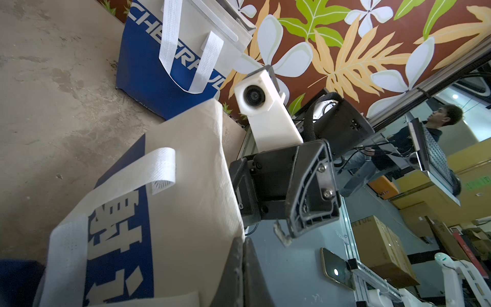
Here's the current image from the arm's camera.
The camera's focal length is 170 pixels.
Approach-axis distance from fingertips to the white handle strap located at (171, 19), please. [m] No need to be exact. Something like 0.28 meters.
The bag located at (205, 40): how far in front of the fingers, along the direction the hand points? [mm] That'd be 289 millimeters.
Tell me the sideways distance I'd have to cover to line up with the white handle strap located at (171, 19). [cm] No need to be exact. I'd say 12 centimeters to the left.
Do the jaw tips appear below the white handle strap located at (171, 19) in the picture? Yes.
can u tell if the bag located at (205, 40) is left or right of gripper My answer: left.
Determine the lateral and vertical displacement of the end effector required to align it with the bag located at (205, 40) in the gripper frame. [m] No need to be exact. You'd move 0.07 meters to the left and 0.11 meters up.
